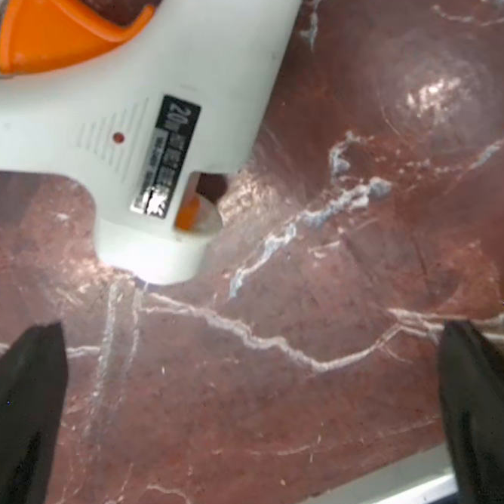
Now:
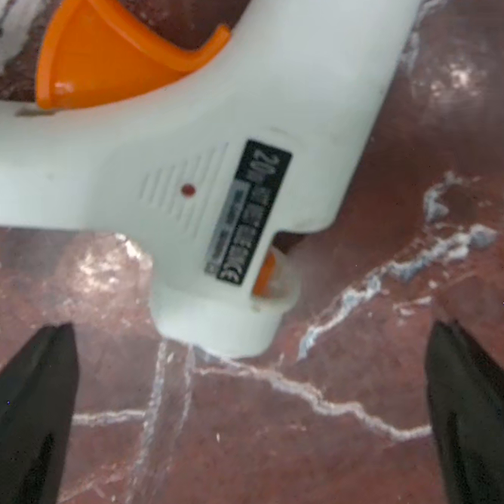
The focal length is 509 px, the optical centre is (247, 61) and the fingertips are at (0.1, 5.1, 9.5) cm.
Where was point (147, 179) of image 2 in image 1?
[84, 128]
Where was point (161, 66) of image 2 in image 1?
[99, 38]
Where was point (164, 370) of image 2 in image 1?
[115, 309]
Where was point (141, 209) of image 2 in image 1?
[80, 153]
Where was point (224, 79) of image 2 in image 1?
[147, 48]
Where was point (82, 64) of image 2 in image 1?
[35, 38]
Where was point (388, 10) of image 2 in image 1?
out of view
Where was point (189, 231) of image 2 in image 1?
[120, 171]
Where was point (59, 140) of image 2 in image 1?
[15, 98]
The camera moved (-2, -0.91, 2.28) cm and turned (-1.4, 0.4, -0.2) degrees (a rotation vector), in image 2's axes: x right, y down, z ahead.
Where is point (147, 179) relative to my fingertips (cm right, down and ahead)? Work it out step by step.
Same point in image 1: (84, 128)
Lens distortion: small
With the camera's turn undone = (84, 128) rotated by (1.4, -0.4, 0.2) degrees = (80, 115)
Parallax in x = 80 - 147 = -67 px
Pixels from centre = 80 - 247 = -167 px
Depth = (focal length * move right - pixels from centre * move ahead) / parallax = (509 * (-2) - (-167) * 2.28) / (-67) = (-1018 - (-380.76)) / (-67) = -637.24 / (-67) = 9.5 cm
Right of the camera = (x - centre x) * depth / focal length = (147 - 247) * 9.5 / 509 = -1.9 cm
Down from the camera = (y - centre y) * depth / focal length = (179 - 61) * 9.5 / 509 = 2.2 cm
Offset = (right, down, depth) - fingertips = (-1.9, 2.2, 9.5) - (0.1, 5.1, 9.5) = (-2.0, -2.9, 0.0) cm
Between the fingers? no
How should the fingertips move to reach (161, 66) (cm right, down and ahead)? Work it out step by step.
Same point in image 1: (99, 38)
Lens distortion: small
With the camera's turn undone = (99, 38) rotated by (1.4, -0.4, 0.2) degrees = (95, 25)
Parallax in x = 95 - 161 = -66 px
Pixels from centre = 95 - 247 = -152 px
Depth = (focal length * move right - pixels from centre * move ahead) / parallax = (509 * (-2) - (-152) * 2.28) / (-66) = (-1018 - (-346.56)) / (-66) = -671.44 / (-66) = 10.2 cm
Right of the camera = (x - centre x) * depth / focal length = (161 - 247) * 10.2 / 509 = -1.7 cm
Down from the camera = (y - centre y) * depth / focal length = (66 - 61) * 10.2 / 509 = 0.1 cm
Offset = (right, down, depth) - fingertips = (-1.7, 0.1, 10.2) - (0.1, 5.1, 9.5) = (-1.8, -5.0, 0.7) cm
Between the fingers? no
